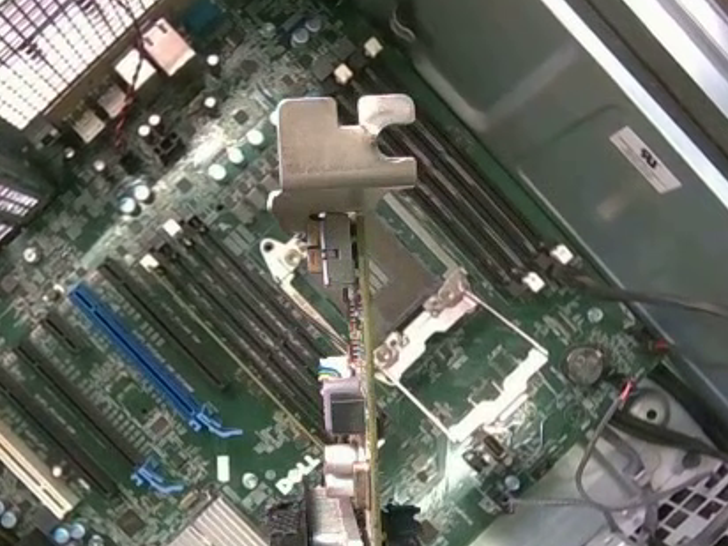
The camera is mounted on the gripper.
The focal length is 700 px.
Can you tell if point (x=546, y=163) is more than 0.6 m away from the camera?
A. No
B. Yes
A.
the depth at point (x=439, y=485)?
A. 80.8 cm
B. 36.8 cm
B.
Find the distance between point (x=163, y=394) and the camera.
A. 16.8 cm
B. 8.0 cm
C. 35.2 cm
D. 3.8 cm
C.
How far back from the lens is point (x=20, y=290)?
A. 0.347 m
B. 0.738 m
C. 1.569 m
A.
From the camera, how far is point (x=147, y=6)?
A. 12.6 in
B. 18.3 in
A.
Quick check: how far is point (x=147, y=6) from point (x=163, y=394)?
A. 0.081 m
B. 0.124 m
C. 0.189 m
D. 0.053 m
C.
